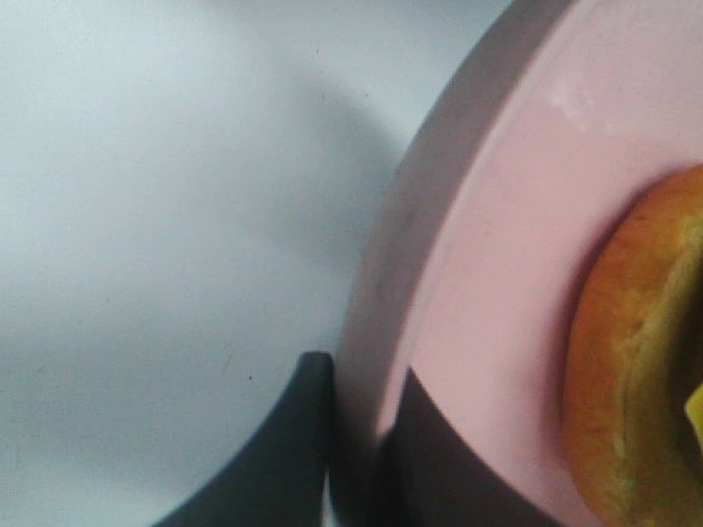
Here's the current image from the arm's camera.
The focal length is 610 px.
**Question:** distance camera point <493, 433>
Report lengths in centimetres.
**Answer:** 14.7 cm

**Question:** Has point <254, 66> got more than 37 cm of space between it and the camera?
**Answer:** no

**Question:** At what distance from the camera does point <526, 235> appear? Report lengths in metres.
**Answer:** 0.139 m

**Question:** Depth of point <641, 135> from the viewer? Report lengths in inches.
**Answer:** 5.8 in

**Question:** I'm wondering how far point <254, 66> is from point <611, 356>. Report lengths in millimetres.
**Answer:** 179 mm

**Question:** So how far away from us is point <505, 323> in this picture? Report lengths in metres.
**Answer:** 0.144 m

